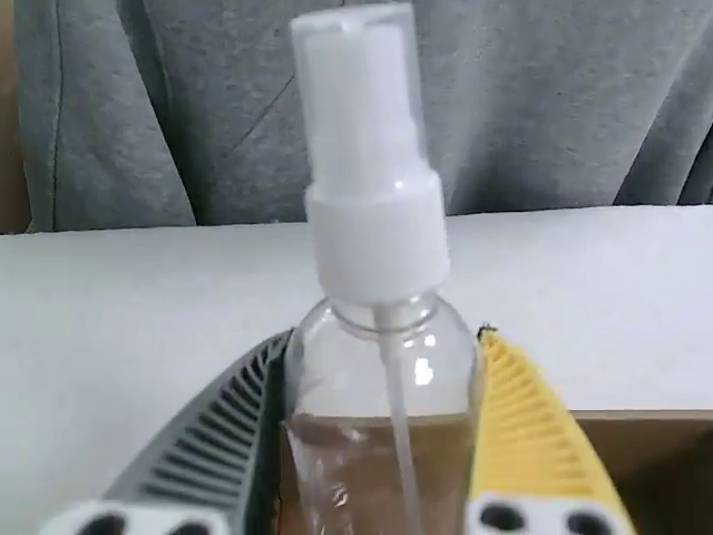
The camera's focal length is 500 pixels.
How far off is the spot at pixel (362,39) from whoever took this picture in cm?
Answer:
8.3
Measure the straight-line distance from the spot at pixel (332,239) to the spot at pixel (232,37). I need it in cm.
Answer:
27.9
I want to know how far the spot at pixel (693,71) is from the camera. I need it in cm.
Answer:
34.5
The spot at pixel (132,188) and the spot at pixel (681,107): distance in cm?
Answer:
41.3
Nearer to camera: the spot at pixel (133,83), or the spot at pixel (332,239)?
Answer:
spot at pixel (332,239)
Could you check which is nearer to the camera, the spot at pixel (132,188) or the spot at pixel (232,37)?
Answer:
spot at pixel (232,37)
How far is the spot at pixel (133,83) from the spot at pixel (693,71) in cm?
Answer:
38.1
I want to know how far the spot at pixel (681,107) is from the camera. I need it in cm.
Answer:
36.7
